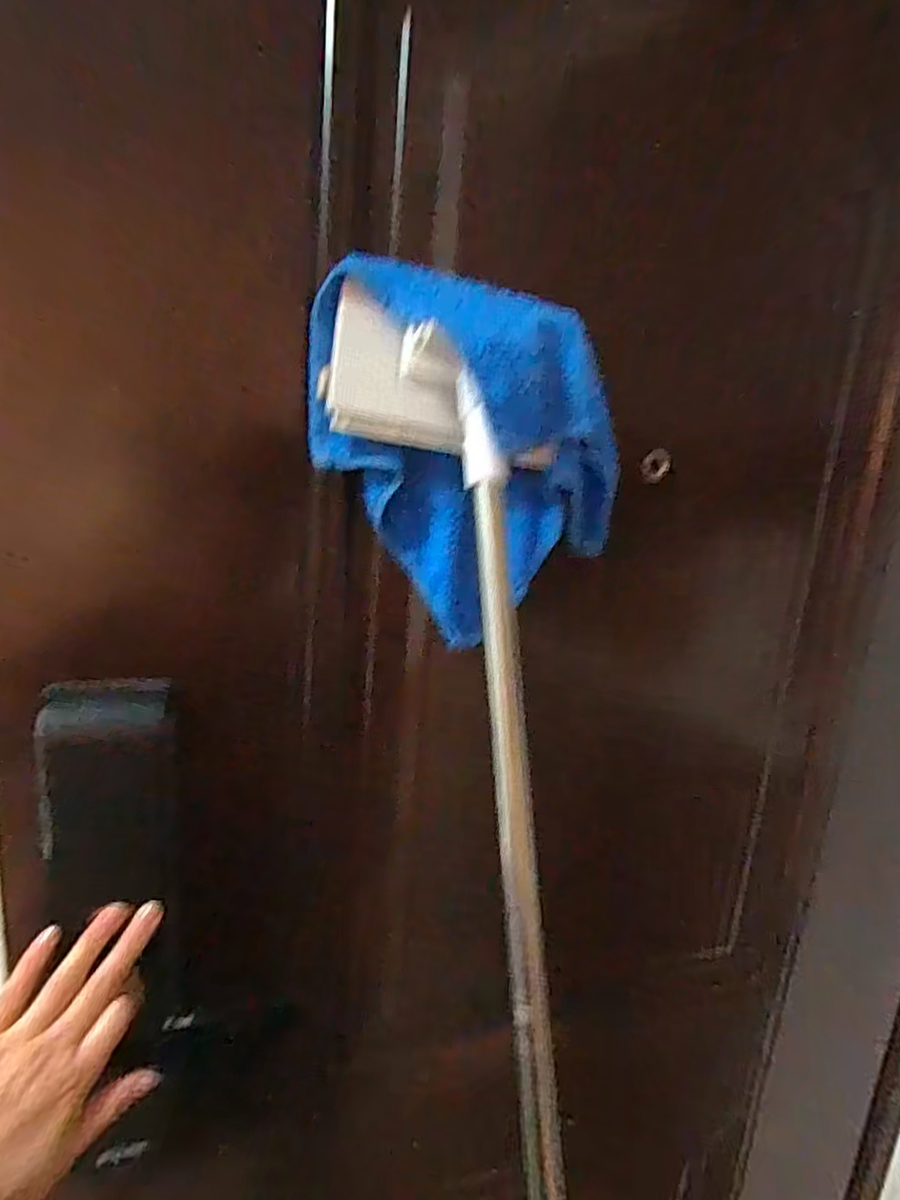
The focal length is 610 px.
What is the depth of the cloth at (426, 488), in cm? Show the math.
Edge pixels: (459, 276), (459, 649)
Real size ≈ 25.0 cm
Size in pixels = 649 - 276 = 373 px
Distance from the camera = focal length × real size / size in pixels = 610 × 25.0 / 373 = 40.9 cm
